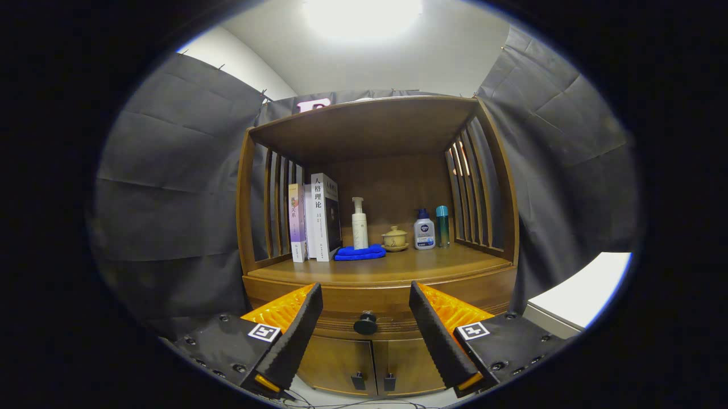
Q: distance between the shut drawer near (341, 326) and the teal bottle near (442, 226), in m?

0.40 m

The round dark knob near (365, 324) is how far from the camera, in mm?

221 mm

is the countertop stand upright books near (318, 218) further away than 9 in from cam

yes

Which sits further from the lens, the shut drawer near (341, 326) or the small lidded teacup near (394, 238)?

the small lidded teacup

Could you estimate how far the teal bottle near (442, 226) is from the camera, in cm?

51 cm

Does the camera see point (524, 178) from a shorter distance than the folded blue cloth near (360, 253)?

no

